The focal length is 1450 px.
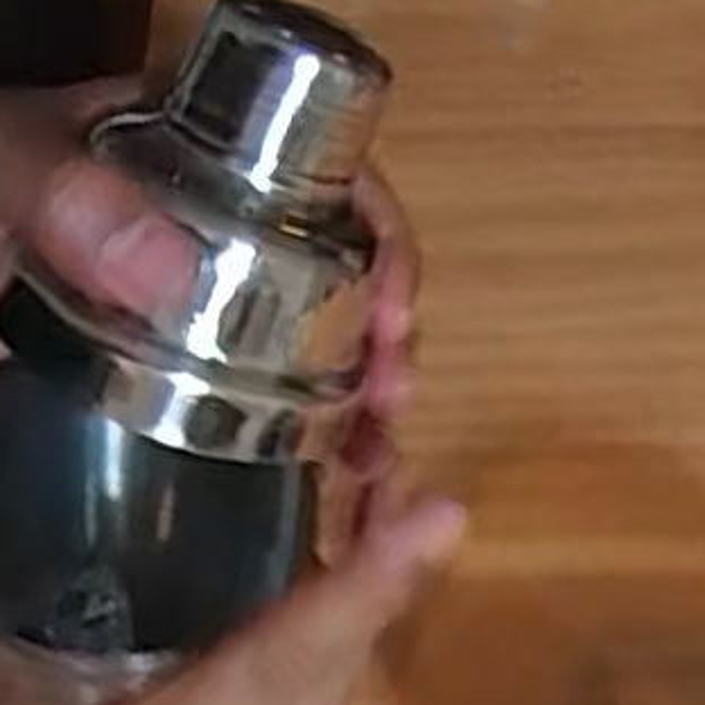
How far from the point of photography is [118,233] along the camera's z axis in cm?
26.1

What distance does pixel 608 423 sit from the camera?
0.516m

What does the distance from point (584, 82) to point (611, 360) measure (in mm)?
141

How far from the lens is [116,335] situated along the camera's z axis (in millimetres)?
275

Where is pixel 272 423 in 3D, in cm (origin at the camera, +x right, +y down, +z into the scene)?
(-1.5, 1.3, 28.3)

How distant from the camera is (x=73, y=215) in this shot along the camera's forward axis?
0.262 metres

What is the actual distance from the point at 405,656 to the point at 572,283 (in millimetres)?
156

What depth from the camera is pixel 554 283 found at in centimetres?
54.4

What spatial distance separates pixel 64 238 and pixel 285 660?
3.53 inches

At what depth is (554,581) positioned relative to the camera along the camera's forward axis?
0.487 m

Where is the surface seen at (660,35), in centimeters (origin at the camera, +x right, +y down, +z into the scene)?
(13.5, -13.9, 62.4)

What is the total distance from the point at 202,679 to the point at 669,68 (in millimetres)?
407

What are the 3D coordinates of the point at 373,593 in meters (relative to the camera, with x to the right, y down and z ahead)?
(0.004, 0.044, 0.278)

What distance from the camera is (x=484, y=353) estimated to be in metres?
0.526

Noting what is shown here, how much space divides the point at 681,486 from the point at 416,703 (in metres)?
0.118

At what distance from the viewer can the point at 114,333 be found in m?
0.275

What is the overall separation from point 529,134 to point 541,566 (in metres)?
0.187

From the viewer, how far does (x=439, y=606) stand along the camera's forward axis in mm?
481
